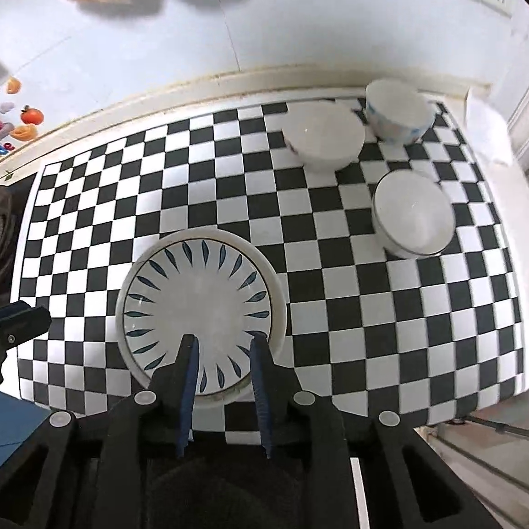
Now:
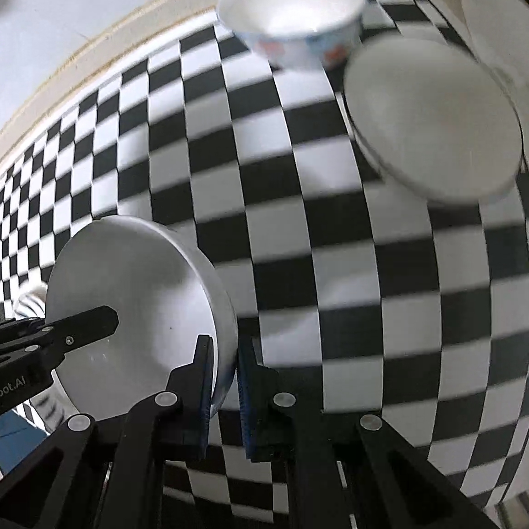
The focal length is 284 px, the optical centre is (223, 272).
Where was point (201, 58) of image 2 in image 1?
hidden
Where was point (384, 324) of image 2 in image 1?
[444, 267]
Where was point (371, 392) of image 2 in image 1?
[445, 303]
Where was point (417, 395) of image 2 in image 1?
[465, 305]
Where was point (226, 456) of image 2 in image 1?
[368, 370]
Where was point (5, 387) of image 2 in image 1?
on the gripper
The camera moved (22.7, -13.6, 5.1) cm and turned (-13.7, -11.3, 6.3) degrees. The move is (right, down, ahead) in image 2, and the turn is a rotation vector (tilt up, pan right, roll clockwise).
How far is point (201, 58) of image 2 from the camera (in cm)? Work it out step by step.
Match in image 1: hidden, so can't triangulate
Depth by eye ≈ 22.0 cm
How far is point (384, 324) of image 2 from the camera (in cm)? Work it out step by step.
Match in image 1: (444, 267)
Lens distortion: too large to triangulate
Depth by eye ≈ 16.1 cm
